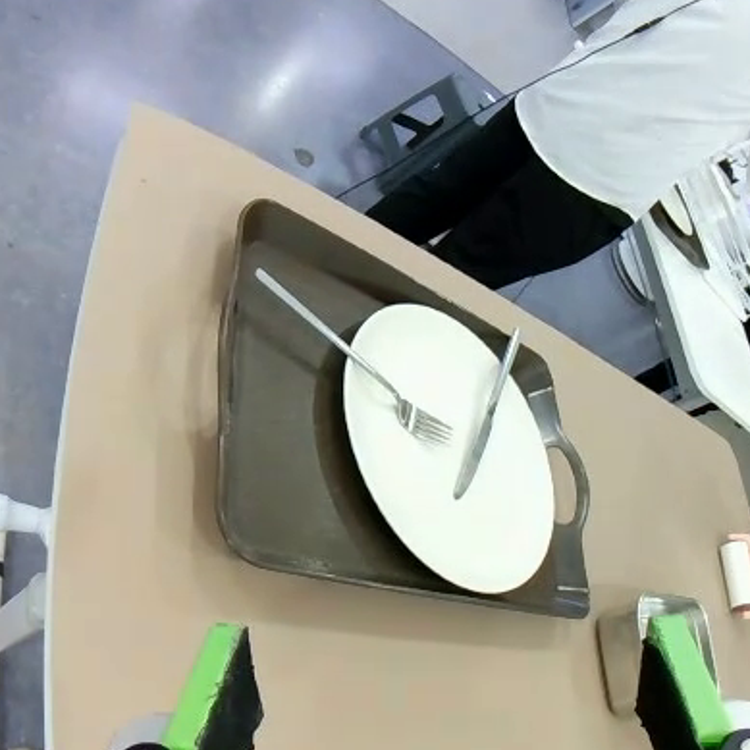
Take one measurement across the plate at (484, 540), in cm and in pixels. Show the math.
Real span ≈ 25.1 cm
Edge pixels: (384, 308), (512, 586)
Span in pixels = √((512 − 384)² + (586 − 308)²) = 306 px
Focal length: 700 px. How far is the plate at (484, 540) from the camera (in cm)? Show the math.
Distance = focal length × real span / span in pixels = 700 × 25.1 / 306 = 57.4 cm
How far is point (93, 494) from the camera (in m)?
0.35
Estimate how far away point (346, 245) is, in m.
0.55
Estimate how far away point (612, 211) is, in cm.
116.1
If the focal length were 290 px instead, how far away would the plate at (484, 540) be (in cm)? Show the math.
Distance = focal length × real span / span in pixels = 290 × 25.1 / 306 = 23.8 cm
